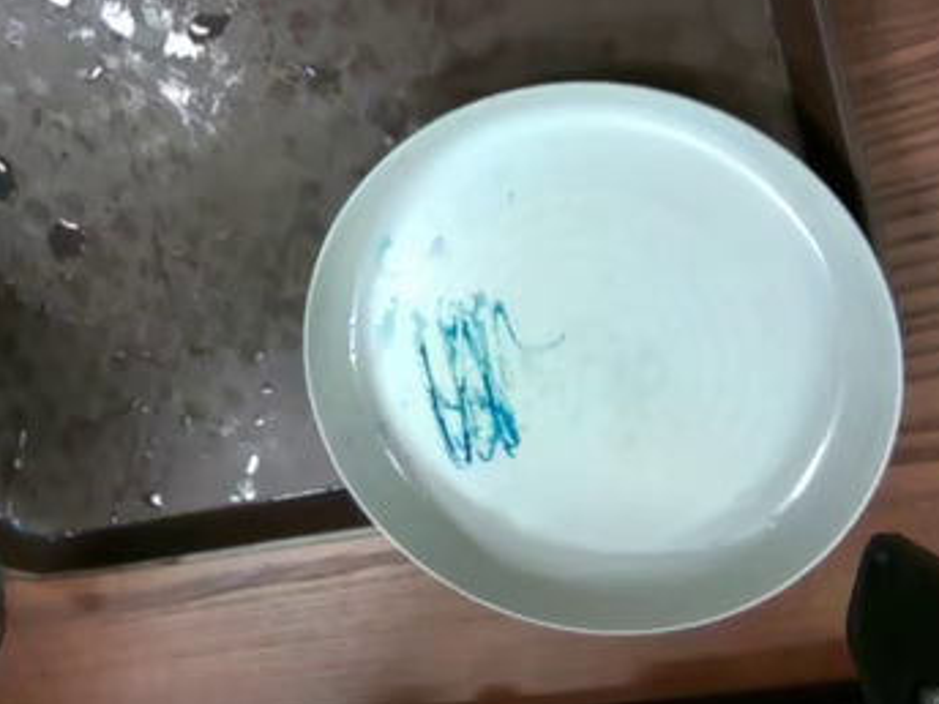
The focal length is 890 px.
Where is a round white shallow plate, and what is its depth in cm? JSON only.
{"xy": [607, 336], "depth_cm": 29.8}
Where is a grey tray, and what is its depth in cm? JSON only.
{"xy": [61, 28], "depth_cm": 31.3}
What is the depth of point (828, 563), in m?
0.317
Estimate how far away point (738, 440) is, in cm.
29.6
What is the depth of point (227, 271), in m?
0.332
